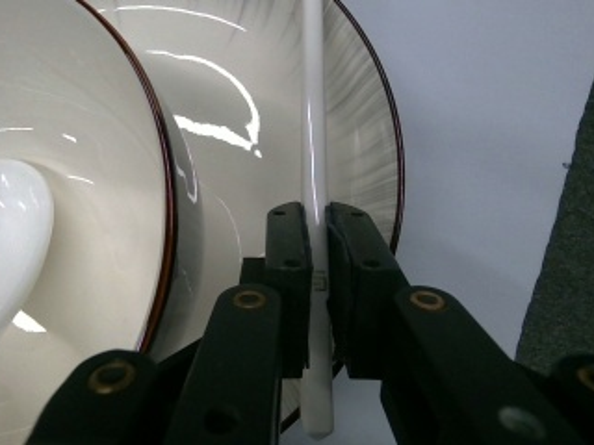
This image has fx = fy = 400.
1. Need depth of point [548, 32] from the camera.
A: 160 millimeters
B: 609 millimeters
C: 313 millimeters
D: 82 millimeters
A
2. What depth would a depth sensor at the camera report for point [30, 316]?
A: 749 millimeters
B: 126 millimeters
C: 228 millimeters
D: 413 millimeters
B
3. how far between point [572, 54] and point [548, 32]
13 millimeters
4. In the actual world, point [401, 21] is how far from point [453, 110]?
A: 43 millimeters
B: 88 millimeters
A
5. Depth estimate for point [572, 54], please.
A: 158 millimeters
B: 101 millimeters
C: 247 millimeters
D: 386 millimeters
A
6. How far away does point [531, 106] sit from the point where this was shot?
A: 94 millimeters
B: 35 millimeters
C: 58 millimeters
D: 153 millimeters
D
7. depth of point [453, 110]
A: 153 millimeters
B: 257 millimeters
C: 431 millimeters
D: 723 millimeters
A
